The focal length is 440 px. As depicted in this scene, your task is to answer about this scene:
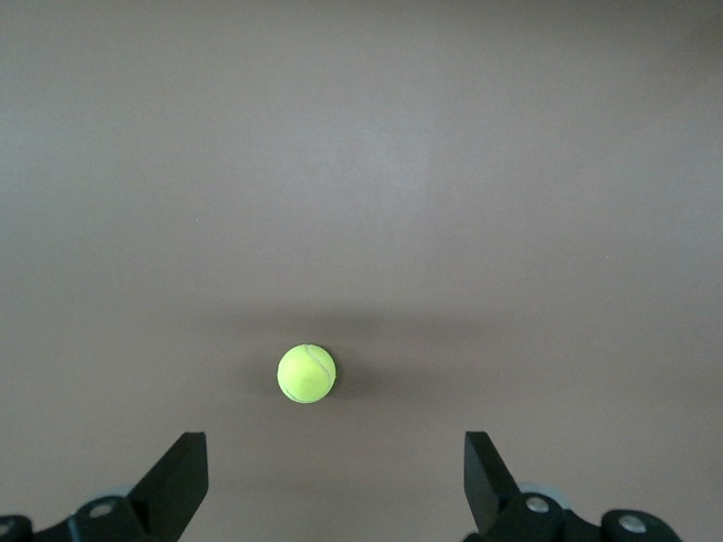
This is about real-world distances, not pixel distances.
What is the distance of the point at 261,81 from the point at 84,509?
48.5 cm

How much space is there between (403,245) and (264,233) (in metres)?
0.16

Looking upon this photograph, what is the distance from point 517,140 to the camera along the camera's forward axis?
19.81 inches

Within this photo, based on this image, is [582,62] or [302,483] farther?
[302,483]

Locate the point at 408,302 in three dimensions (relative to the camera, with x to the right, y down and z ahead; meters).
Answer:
(0.052, 0.031, 0.524)

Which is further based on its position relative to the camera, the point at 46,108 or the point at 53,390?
the point at 53,390

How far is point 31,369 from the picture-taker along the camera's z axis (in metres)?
0.54

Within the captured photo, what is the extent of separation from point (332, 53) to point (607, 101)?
319 millimetres

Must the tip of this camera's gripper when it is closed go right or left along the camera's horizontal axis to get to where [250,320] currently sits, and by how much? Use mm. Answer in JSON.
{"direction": "left", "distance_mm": 128}

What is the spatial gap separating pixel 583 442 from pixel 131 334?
57.1 centimetres

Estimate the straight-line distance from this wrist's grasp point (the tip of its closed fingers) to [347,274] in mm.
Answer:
363

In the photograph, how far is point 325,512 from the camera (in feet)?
1.82

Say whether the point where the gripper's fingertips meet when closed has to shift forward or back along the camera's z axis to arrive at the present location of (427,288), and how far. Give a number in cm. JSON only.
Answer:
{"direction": "forward", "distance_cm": 35.8}

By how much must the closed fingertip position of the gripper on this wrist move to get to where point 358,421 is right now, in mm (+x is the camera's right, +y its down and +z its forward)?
(2, 118, 376)

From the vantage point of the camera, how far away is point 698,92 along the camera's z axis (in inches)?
19.54

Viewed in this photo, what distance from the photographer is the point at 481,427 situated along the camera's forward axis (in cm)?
53.9

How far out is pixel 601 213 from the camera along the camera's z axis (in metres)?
0.51

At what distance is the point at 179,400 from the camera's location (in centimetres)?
53.8

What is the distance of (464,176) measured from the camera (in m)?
0.51

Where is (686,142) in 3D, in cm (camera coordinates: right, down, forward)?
(37.2, -15.4, 50.2)

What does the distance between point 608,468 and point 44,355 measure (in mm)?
712

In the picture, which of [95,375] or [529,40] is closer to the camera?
[529,40]

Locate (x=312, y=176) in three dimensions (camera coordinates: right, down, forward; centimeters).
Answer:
(-6.1, -11.5, 50.9)

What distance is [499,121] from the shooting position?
0.50 metres

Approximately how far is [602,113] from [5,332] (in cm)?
75.9
